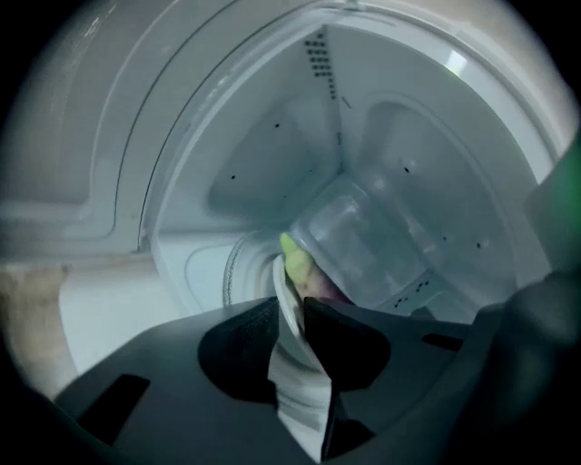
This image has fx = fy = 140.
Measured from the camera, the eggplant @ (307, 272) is 110 millimetres away.
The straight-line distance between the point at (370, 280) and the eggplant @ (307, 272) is 178 millimetres.
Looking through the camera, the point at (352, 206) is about 231 millimetres away.
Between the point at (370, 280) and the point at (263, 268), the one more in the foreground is the point at (263, 268).
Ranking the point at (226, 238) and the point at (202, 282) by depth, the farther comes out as the point at (226, 238).
